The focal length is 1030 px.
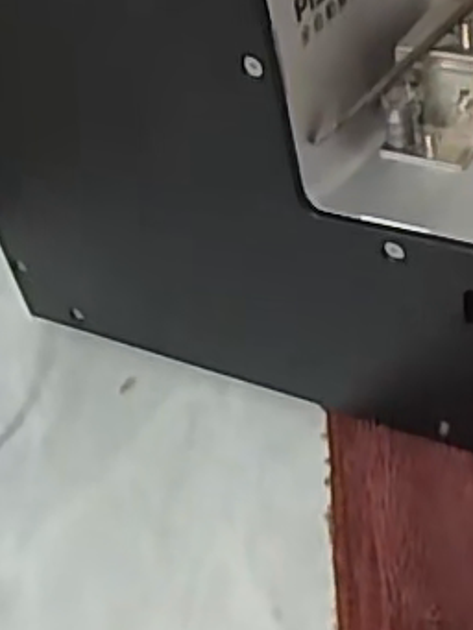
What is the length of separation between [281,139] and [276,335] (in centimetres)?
7.2

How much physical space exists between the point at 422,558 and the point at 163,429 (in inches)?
4.04

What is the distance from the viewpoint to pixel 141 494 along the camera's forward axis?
12.38 inches

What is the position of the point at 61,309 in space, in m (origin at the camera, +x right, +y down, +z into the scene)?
(-0.059, -0.002, 0.360)

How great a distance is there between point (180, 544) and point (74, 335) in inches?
3.74

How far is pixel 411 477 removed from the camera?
0.922 feet

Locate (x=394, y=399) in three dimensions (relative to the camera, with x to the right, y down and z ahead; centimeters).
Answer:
(4.5, 2.4, 29.3)

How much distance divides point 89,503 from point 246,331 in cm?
6.9

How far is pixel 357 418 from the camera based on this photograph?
307 millimetres

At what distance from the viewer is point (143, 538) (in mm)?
303

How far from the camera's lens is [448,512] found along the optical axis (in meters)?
0.272

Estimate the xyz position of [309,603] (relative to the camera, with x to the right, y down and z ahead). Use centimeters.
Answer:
(2.0, 7.6, 27.4)

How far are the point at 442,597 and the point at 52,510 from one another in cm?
12.4

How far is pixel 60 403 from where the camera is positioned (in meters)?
0.347

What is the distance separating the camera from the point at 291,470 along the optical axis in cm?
30.6

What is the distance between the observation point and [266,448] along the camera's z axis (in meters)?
0.316

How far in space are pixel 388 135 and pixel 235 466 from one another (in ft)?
0.360

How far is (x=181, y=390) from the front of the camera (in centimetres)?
34.0
